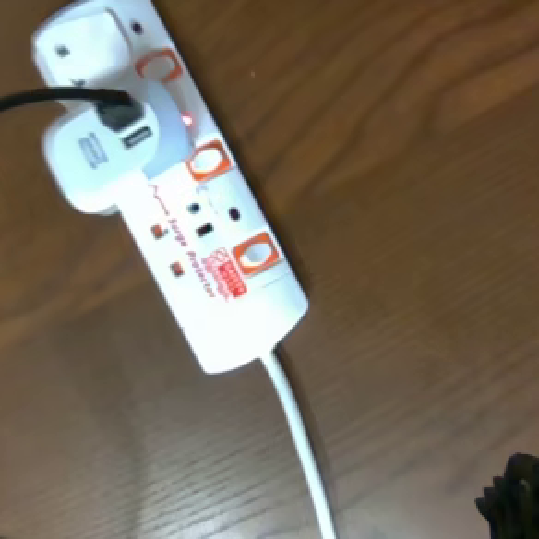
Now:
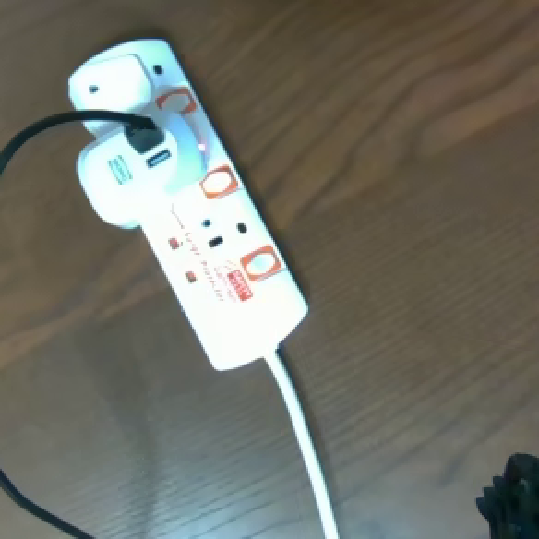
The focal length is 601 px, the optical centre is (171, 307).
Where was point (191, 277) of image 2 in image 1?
[177, 270]
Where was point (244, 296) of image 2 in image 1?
[237, 291]
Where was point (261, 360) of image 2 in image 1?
[256, 361]
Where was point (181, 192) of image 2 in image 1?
[165, 173]
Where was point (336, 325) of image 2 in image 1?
[341, 321]
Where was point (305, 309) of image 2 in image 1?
[306, 304]
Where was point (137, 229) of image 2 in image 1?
[116, 216]
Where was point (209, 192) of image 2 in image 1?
[197, 173]
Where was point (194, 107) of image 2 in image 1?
[179, 72]
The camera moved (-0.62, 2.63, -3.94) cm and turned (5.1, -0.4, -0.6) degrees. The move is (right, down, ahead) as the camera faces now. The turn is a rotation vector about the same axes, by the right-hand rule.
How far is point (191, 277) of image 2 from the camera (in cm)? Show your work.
Same point in image 1: (177, 270)
Lens distortion: small
Without the rotation = (177, 270) rotated by (-5.1, 0.4, 0.6) degrees = (181, 324)
Parallax in y = 324 - 277 = 47 px
Pixels from centre = 324 - 307 = 17 px
Depth = (focal length × move down - pixels from centre × move ahead) / parallax = (601 × 2.63 - 17 × (-3.94)) / 47 = (1580.63 - (-66.98)) / 47 = 1647.61 / 47 = 35.1 cm
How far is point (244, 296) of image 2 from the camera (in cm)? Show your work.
Same point in image 1: (237, 291)
Lens distortion: small
Without the rotation = (237, 291) rotated by (-5.1, 0.4, 0.6) degrees = (241, 345)
Parallax in y = 345 - 296 = 49 px
Pixels from centre = 345 - 307 = 38 px
Depth = (focal length × move down - pixels from centre × move ahead) / parallax = (601 × 2.63 - 38 × (-3.94)) / 49 = (1580.63 - (-149.72)) / 49 = 1730.35 / 49 = 35.3 cm
